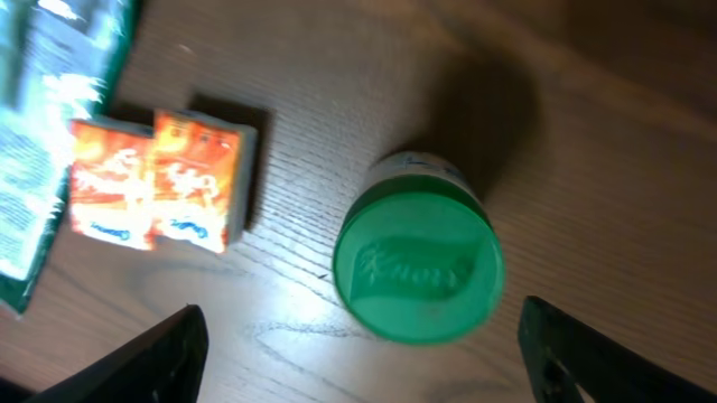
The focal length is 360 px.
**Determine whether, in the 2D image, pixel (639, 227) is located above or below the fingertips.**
Pixel (639, 227) appears above the fingertips in the 2D image.

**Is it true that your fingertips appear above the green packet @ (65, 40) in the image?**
No.

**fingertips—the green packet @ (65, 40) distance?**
Around 9.2 in, I'd say.

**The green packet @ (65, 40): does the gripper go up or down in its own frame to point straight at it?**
The gripper should go up.

